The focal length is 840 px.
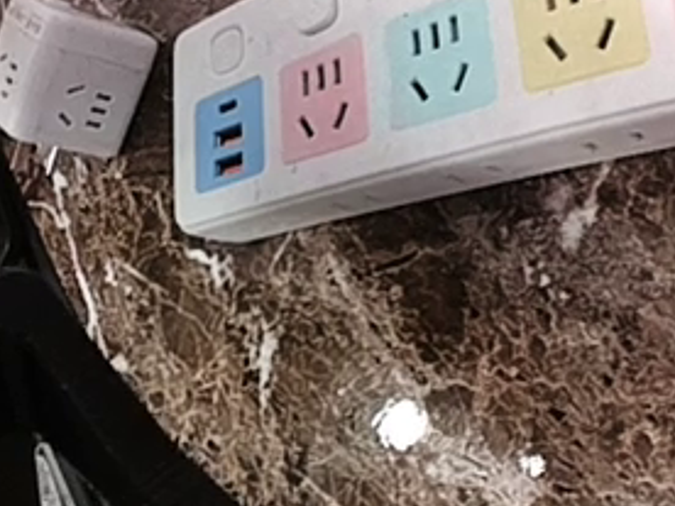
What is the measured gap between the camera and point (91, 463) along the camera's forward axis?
0.10 metres

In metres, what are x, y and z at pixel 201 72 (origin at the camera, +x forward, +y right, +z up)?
(0.288, -0.047, 0.064)

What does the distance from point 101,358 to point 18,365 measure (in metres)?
0.01

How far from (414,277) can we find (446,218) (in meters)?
0.02

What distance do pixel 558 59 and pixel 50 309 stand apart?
0.14 meters

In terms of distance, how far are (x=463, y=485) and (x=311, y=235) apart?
0.10 m

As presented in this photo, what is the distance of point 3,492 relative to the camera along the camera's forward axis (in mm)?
136

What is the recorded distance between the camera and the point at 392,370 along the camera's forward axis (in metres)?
0.26

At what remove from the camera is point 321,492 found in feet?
0.88

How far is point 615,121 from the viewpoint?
0.19 m

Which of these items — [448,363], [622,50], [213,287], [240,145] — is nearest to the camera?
[622,50]

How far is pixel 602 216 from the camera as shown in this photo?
21.6 cm

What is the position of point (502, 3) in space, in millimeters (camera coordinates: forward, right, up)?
(208, 43, 65)

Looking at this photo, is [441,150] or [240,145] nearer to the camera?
[441,150]

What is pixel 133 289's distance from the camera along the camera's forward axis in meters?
0.35

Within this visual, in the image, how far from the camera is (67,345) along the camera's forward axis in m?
0.11

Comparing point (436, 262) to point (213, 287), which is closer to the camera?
point (436, 262)

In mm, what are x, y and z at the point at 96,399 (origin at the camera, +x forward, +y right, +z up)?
(107, -32, -19)

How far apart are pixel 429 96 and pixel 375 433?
10.5cm

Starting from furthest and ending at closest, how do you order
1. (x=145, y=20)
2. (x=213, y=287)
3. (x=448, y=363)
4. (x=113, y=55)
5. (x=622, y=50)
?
(x=145, y=20), (x=113, y=55), (x=213, y=287), (x=448, y=363), (x=622, y=50)

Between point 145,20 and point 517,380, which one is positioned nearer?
point 517,380

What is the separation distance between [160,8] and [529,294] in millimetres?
226

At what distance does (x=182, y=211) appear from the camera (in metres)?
0.29
